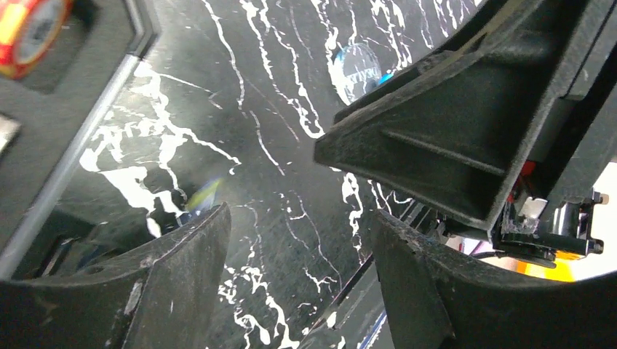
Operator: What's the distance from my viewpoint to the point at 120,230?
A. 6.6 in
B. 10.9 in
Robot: A
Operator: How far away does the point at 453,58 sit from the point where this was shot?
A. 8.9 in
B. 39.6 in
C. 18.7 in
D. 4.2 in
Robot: D
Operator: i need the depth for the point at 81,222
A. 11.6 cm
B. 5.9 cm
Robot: A
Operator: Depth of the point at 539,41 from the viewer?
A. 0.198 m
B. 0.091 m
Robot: B
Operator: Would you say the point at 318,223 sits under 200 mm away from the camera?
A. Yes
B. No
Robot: B
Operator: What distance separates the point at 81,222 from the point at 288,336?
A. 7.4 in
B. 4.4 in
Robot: A
